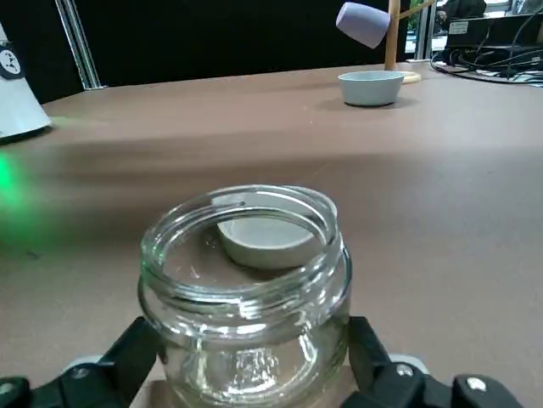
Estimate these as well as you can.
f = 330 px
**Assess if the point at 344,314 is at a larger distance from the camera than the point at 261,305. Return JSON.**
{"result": true}

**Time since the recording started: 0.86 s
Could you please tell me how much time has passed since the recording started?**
0.86 seconds have passed since the recording started.

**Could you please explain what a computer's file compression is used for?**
File compression is used to make files take up less storage space.

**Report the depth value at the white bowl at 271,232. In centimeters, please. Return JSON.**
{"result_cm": 19.3}

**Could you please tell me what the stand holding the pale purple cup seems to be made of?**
It seems to be made of wood.

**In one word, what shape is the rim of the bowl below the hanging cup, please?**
Round

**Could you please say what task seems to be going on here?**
The gripper seems to be picking up or reaching for a clear glass jar.

